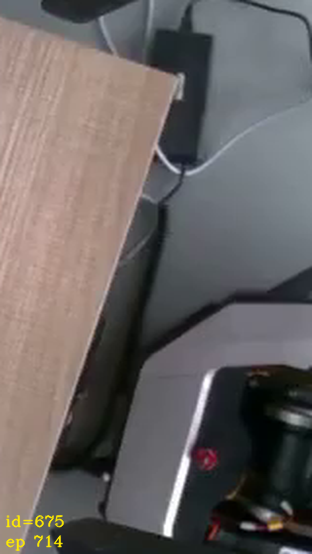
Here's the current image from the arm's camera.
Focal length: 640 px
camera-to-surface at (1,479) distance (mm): 361
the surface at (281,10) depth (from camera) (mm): 1066
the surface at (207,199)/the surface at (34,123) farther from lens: surface at (207,199)
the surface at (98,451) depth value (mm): 1056
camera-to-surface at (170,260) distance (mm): 1059
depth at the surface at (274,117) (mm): 1067
